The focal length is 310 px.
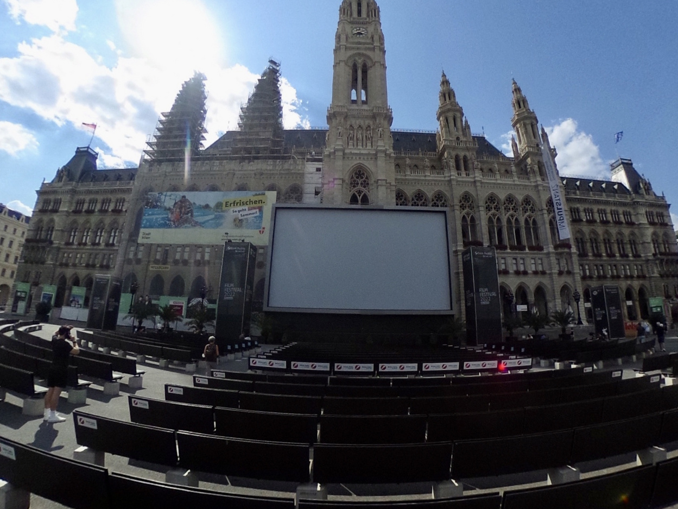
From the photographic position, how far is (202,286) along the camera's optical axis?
106 feet

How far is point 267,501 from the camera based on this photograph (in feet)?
6.39

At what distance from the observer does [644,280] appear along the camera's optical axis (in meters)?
37.0

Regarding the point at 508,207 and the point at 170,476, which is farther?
the point at 508,207

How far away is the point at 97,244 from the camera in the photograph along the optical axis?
1498 inches

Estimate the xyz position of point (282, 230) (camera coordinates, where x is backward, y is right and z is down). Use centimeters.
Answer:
(-2011, -369, -162)

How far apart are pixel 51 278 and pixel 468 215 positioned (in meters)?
49.1

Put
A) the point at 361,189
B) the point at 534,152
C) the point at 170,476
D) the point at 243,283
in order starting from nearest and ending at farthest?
the point at 170,476 → the point at 243,283 → the point at 361,189 → the point at 534,152

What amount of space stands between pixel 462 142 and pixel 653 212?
94.0 feet

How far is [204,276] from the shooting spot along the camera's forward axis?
32.3 meters

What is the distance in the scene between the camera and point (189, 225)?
102ft

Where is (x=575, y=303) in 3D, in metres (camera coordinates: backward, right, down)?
(-32.38, 24.94, 5.05)

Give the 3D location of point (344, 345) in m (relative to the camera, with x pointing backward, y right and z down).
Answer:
(-16.83, 0.35, 4.86)

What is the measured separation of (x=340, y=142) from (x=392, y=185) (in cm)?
693

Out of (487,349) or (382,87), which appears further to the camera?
(382,87)

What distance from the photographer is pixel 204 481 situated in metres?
3.74

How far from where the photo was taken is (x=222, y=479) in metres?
3.76

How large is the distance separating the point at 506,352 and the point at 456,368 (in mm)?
6462

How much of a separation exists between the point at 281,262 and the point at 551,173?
2490cm

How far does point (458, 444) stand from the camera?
2.96 m

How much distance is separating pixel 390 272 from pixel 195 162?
28750 mm

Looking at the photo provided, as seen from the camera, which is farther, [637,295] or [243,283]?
[637,295]

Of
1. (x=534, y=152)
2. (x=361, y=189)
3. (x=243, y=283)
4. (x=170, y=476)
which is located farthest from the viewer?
(x=534, y=152)
